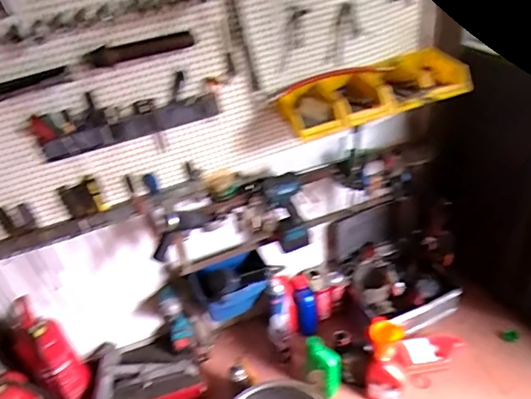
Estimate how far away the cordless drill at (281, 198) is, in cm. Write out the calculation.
Edge pixels: (277, 175), (295, 250)
Real size ≈ 23.4 cm
Size in the image = √((295 - 277)² + (250 - 175)²) = 77 px
Focal length ≈ 450 px
Distance = focal length × real size / size in the image = 450 × 23.4 / 77 = 136.8 cm
